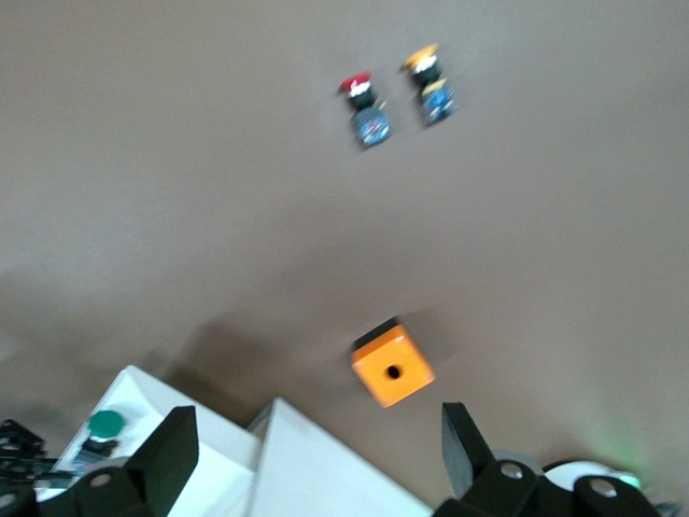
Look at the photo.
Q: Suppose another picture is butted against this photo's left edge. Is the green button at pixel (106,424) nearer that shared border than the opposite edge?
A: yes
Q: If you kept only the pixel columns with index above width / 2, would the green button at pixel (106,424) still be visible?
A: no
